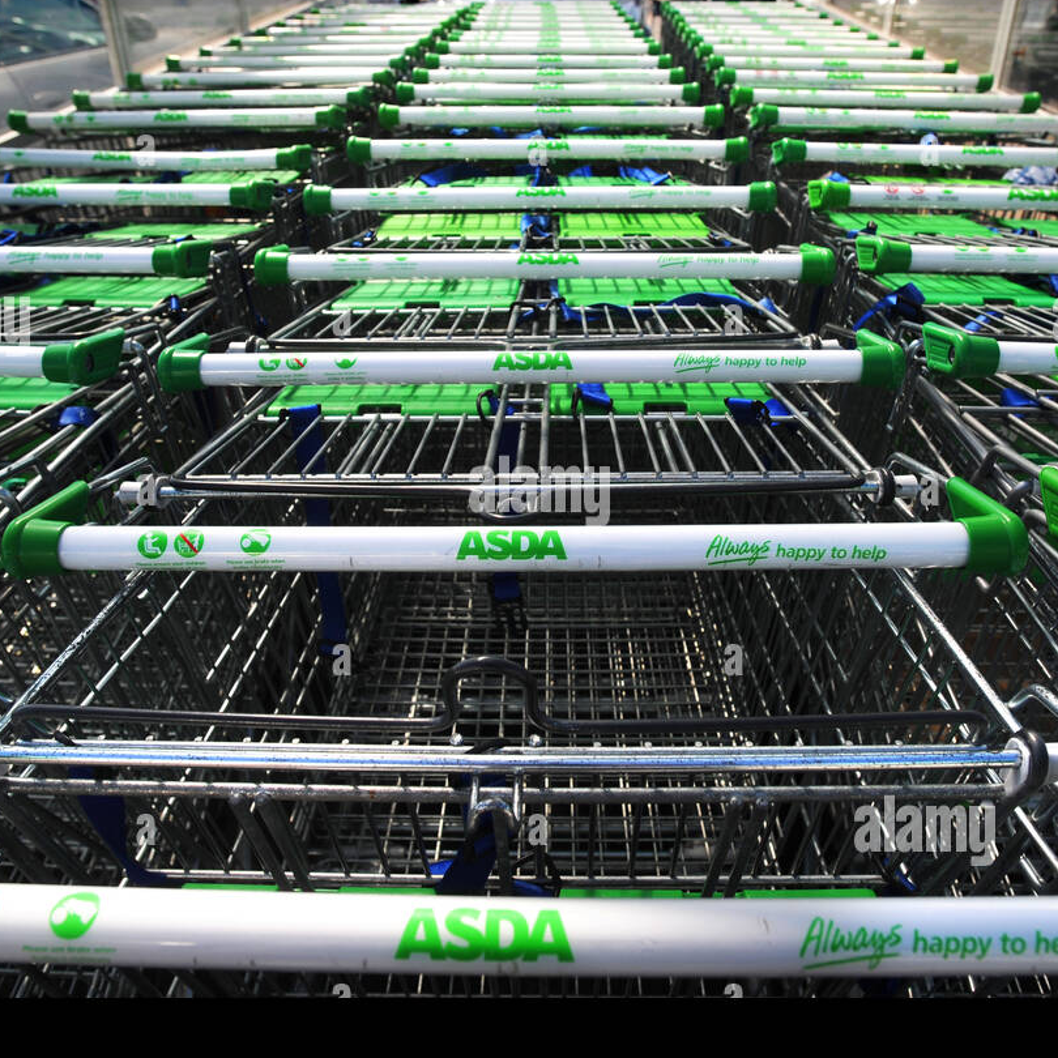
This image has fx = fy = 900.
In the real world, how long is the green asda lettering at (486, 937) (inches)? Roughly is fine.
From one end to the other, the green asda lettering at (486, 937) is roughly 2in.
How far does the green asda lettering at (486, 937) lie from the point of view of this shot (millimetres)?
From where the picture was taken, the green asda lettering at (486, 937) is about 291mm away.
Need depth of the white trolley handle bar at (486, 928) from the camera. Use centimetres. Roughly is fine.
The white trolley handle bar at (486, 928) has a depth from the camera of 29cm.
